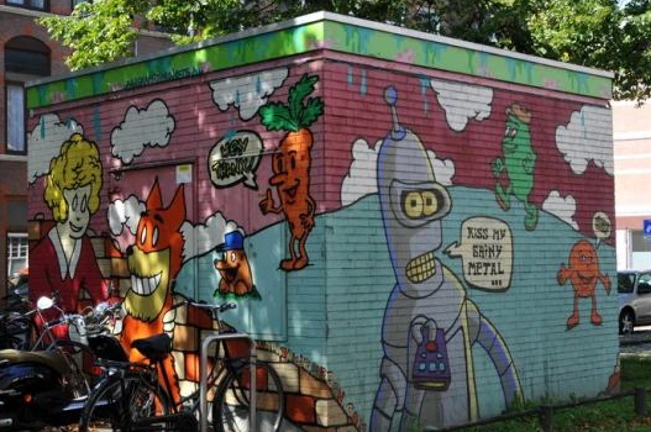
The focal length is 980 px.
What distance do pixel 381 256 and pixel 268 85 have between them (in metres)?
1.97

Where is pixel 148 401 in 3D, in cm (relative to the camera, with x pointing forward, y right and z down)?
(817, -147, 155)

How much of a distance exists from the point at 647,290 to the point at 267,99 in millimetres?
17719

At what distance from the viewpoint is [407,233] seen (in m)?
9.67

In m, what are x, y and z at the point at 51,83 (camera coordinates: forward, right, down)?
(11.91, -3.36, -1.63)

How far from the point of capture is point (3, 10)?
24140 millimetres

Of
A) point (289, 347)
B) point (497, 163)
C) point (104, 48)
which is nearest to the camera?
point (289, 347)

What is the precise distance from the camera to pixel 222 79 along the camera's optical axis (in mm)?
9906

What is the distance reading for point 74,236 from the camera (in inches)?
453

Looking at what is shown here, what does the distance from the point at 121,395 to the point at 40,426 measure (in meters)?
1.21

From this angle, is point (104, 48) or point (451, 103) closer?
point (451, 103)

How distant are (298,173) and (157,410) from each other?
2.52 metres

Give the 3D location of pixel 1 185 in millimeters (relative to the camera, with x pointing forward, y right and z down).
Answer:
(23798, -7921, -740)

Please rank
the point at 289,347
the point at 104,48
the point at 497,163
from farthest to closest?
1. the point at 104,48
2. the point at 497,163
3. the point at 289,347

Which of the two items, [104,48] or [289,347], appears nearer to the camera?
[289,347]

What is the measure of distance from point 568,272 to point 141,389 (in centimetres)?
561

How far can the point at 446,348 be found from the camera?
9.88m

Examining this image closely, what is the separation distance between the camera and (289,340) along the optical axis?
913 cm

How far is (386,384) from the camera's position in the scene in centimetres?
927

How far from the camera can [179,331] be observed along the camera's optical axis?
10.1 meters

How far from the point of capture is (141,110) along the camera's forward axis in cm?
1076

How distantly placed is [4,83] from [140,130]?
14.8 metres

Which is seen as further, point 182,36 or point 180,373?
point 182,36
